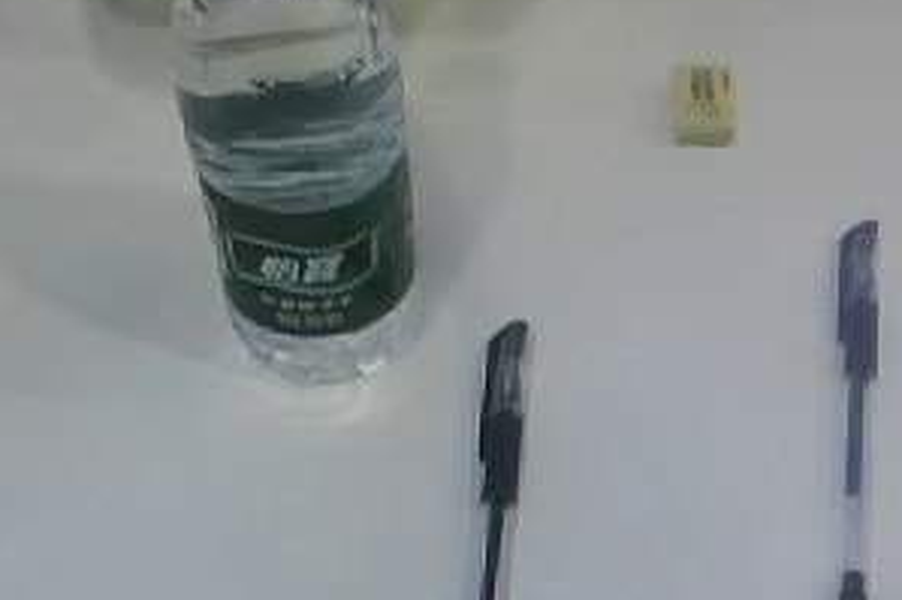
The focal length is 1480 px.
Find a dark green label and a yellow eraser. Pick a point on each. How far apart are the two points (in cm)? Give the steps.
Dark green label: at (312, 275), depth ≈ 42.3 cm
Yellow eraser: at (701, 88), depth ≈ 54.8 cm
Difference across the image ≈ 13.9 cm
Depth difference = 54.8 - 42.3 = 12.5 cm
Distance = sqrt(difference across the image^2 + depth difference^2) = sqrt(13.9^2 + 12.5^2) = 18.7 cm
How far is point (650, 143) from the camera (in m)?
0.544
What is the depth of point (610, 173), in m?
0.534
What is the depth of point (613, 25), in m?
0.586
